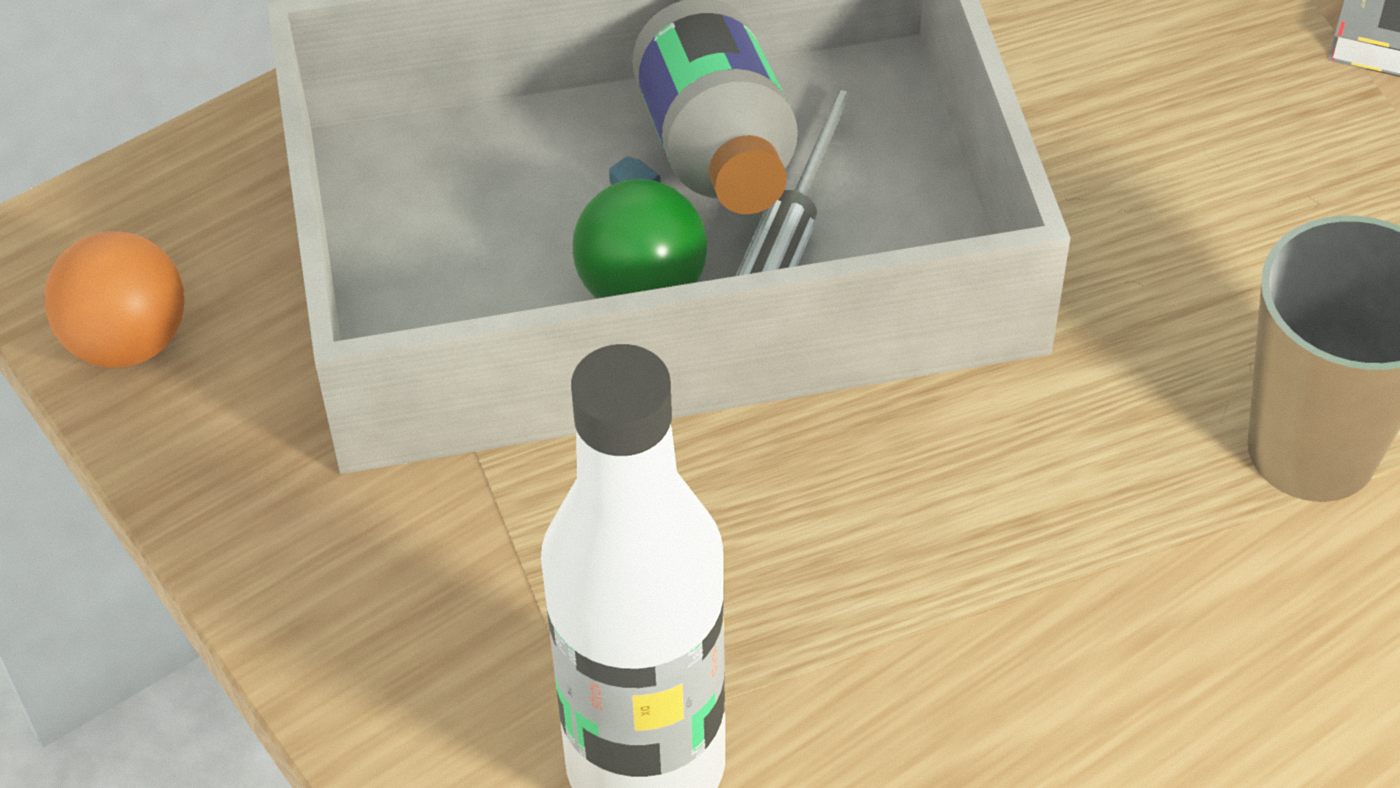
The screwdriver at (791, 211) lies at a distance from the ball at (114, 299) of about 284 mm.
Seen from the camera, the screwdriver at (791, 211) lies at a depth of 1052 mm.
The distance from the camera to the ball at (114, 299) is 997 mm.
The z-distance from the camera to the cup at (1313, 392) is 925 mm.
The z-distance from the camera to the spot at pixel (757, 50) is 1063 mm.
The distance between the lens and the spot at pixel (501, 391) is 981 mm.
